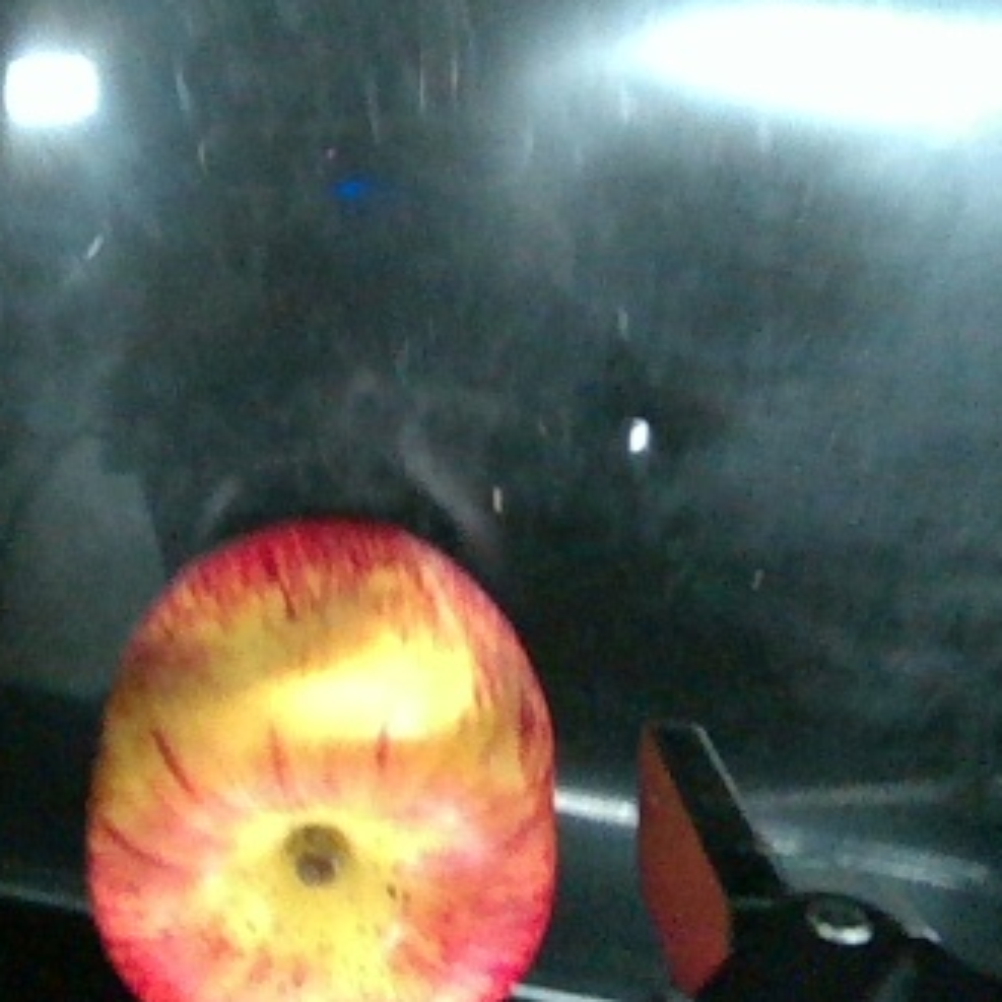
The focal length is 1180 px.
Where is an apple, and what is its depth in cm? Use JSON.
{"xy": [327, 845], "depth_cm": 14.9}
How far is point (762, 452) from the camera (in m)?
0.21
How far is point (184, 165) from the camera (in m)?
0.20
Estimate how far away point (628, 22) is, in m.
0.20
